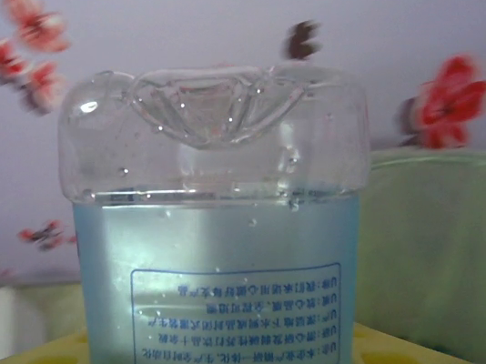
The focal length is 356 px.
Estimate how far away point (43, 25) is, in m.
0.37
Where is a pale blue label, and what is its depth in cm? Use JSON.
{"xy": [211, 253], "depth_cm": 5.5}
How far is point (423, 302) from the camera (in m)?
0.34
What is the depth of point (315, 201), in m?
0.06
